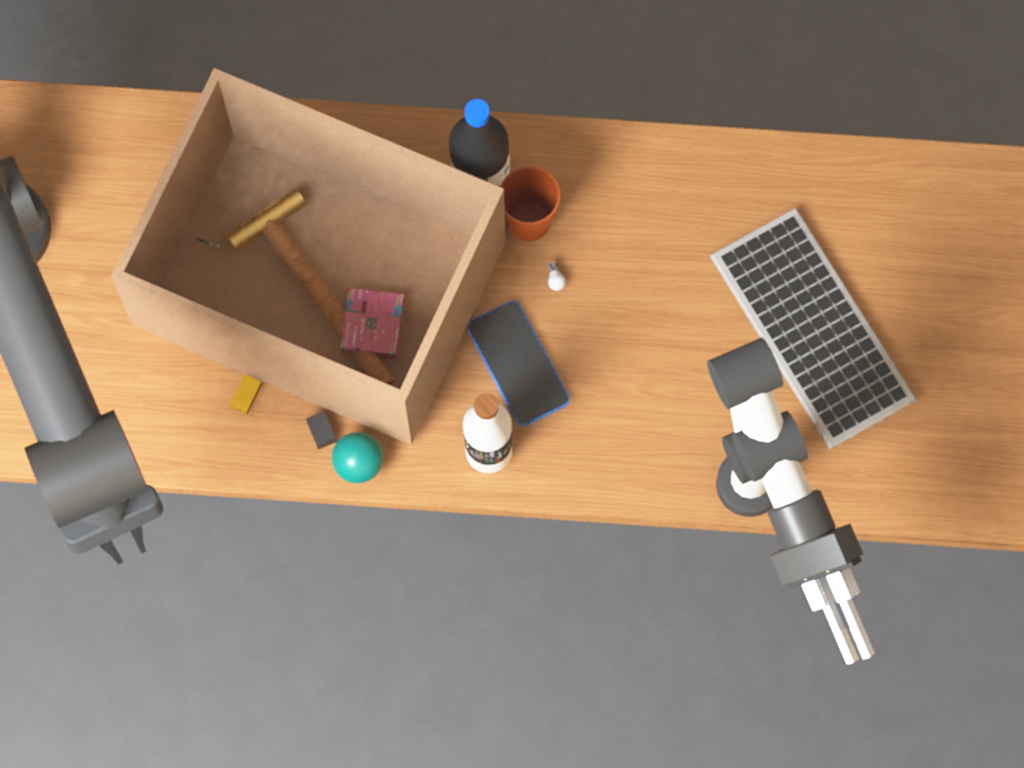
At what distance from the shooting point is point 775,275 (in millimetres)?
4264

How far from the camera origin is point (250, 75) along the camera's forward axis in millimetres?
5165

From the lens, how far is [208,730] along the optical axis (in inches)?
192.70

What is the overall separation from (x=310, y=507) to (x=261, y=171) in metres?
0.811

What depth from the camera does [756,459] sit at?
3903 millimetres

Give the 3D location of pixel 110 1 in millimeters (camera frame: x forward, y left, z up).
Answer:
(5200, 638, 608)

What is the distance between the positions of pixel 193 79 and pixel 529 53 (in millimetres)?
532

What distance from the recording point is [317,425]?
4.209 metres

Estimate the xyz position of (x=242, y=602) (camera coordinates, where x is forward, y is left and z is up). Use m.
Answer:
(4.945, 0.407, -0.330)

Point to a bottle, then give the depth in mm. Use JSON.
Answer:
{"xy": [488, 434], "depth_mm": 4060}

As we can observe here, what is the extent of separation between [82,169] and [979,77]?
61.31 inches

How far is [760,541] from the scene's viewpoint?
16.282ft

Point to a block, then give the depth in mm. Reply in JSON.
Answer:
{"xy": [321, 430], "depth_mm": 4207}

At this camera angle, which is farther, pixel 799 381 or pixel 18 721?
pixel 18 721

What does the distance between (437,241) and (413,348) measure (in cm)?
14.9

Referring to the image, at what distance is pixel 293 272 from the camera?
4268 millimetres

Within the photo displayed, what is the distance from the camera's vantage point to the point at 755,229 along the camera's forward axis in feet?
14.101
